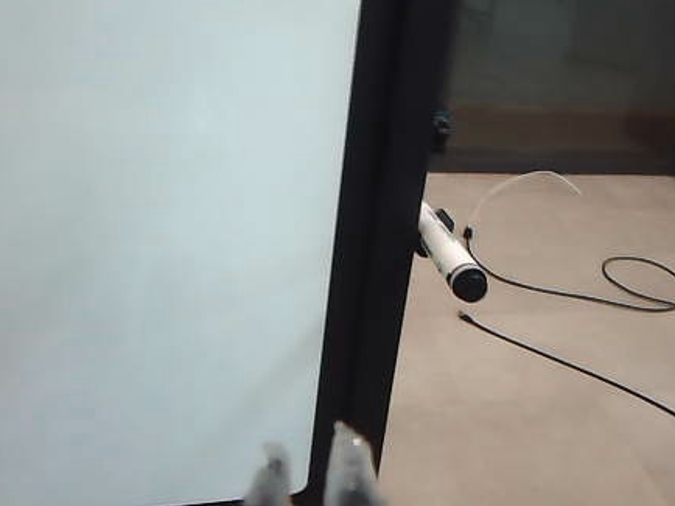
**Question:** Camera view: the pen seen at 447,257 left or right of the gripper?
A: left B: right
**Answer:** B

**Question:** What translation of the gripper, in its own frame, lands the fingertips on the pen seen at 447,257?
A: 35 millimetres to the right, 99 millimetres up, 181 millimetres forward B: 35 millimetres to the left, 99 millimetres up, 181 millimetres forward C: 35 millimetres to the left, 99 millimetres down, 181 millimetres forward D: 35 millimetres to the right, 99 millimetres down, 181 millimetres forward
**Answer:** D

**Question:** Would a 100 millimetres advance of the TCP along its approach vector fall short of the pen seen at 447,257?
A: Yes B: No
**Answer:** A

